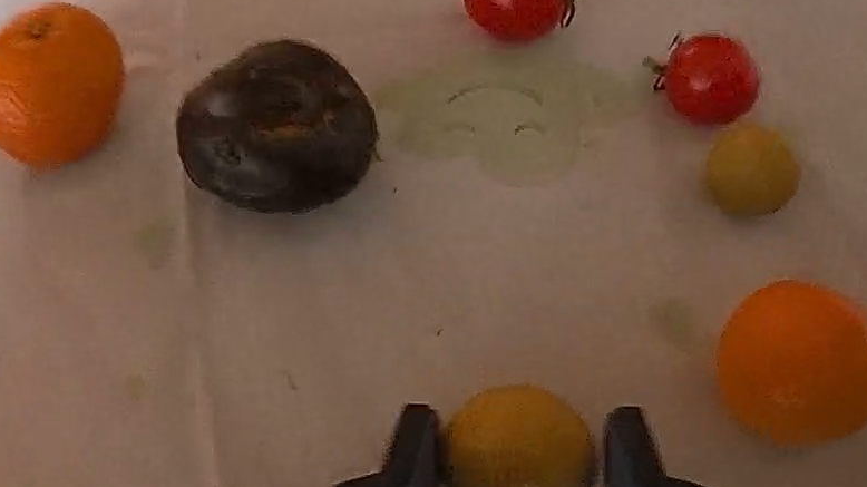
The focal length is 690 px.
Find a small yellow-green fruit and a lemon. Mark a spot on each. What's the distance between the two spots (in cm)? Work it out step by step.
Small yellow-green fruit: at (752, 171), depth ≈ 15.8 cm
Lemon: at (518, 449), depth ≈ 10.4 cm
Offset across the image ≈ 7.5 cm
Depth offset = 15.8 − 10.4 = 5.4 cm
Total distance = √(offset across the image² + depth offset²) = √(7.5² + 5.4²) = 9.2 cm
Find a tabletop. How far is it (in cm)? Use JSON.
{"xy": [76, 361], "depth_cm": 12.1}
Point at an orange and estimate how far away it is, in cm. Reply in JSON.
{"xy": [49, 84], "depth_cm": 12.2}
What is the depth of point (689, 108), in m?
0.174
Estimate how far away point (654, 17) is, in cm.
20.2
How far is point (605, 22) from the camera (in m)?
0.196
